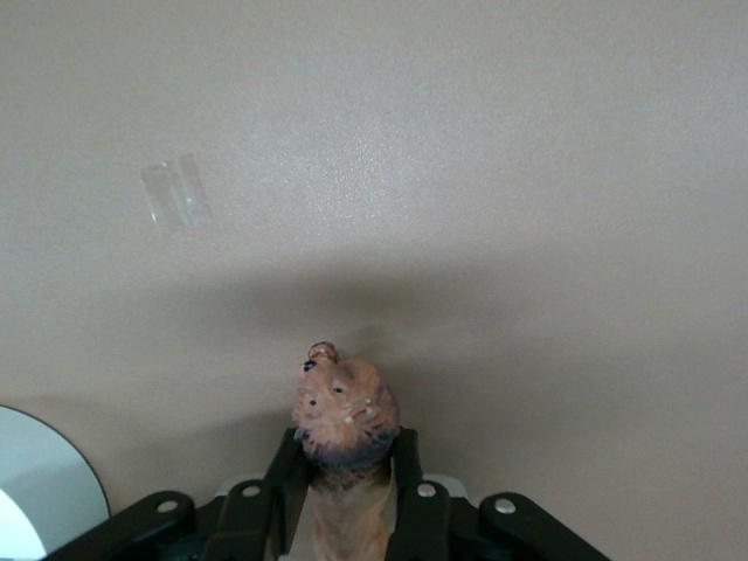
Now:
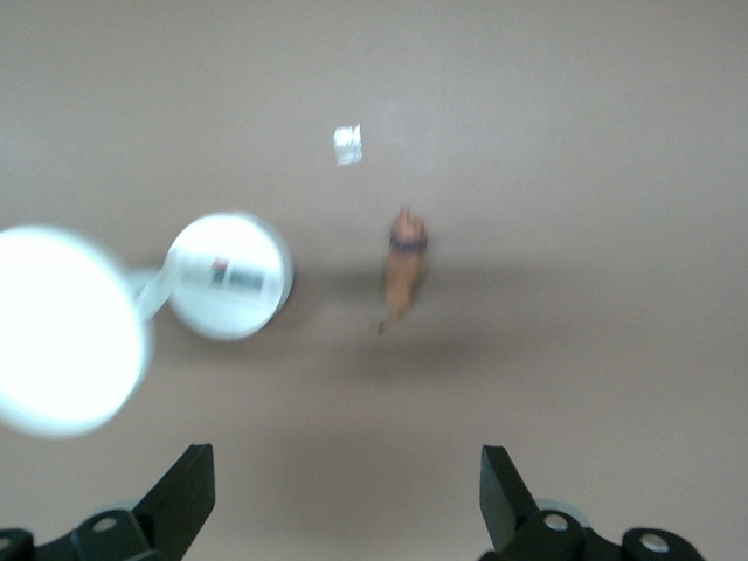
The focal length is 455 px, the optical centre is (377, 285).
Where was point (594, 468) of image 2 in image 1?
out of view
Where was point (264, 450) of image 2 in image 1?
out of view
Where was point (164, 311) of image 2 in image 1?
out of view
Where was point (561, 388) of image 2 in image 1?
out of view
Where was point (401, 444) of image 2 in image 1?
out of view
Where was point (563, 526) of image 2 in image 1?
on the gripper
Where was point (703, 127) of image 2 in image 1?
out of view
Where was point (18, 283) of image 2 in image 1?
out of view
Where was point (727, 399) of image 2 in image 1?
out of view
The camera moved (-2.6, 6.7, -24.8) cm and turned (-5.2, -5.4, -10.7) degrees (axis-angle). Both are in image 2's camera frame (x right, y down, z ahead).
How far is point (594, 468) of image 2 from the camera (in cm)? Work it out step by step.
In image 1: out of view, so can't triangulate
Estimated depth ≈ 48.0 cm
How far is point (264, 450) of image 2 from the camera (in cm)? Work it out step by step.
In image 1: out of view, so can't triangulate
Estimated depth ≈ 50.5 cm
